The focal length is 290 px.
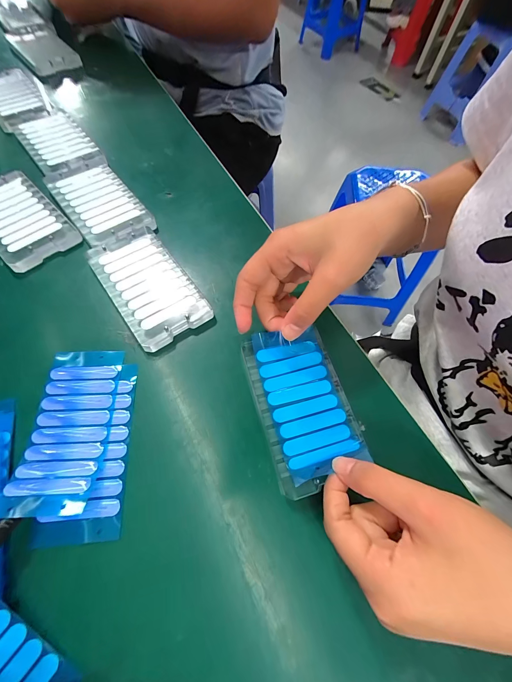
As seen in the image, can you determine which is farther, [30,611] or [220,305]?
[220,305]

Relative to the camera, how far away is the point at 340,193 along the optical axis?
88.3cm

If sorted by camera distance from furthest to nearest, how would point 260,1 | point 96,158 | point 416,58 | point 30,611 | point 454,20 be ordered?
point 416,58, point 454,20, point 260,1, point 96,158, point 30,611

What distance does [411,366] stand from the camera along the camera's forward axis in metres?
0.33

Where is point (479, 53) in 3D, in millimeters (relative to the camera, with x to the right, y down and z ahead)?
(1101, -1417, 1405)

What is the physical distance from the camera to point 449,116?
4.866 feet

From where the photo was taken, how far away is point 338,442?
0.21 meters

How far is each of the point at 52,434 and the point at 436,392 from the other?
33.5cm

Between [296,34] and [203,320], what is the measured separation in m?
2.55

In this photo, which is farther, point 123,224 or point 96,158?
point 96,158

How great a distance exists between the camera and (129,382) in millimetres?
229

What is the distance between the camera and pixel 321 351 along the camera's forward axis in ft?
0.79

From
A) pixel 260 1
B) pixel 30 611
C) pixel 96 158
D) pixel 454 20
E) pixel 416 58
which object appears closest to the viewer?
pixel 30 611

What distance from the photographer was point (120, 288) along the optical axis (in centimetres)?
25.6

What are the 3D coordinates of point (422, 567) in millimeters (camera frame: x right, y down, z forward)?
(77, 105, 133)

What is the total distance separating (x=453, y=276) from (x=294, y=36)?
249.9 cm

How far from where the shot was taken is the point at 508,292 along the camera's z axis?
0.584 feet

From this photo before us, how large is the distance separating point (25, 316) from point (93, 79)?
15.68 inches

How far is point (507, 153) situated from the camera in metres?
0.18

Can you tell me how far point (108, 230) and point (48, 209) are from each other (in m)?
0.07

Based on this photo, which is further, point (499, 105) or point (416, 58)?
point (416, 58)

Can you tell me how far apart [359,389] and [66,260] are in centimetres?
30.2

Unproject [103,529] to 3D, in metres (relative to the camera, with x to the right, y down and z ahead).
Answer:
(-0.098, 0.122, 0.185)
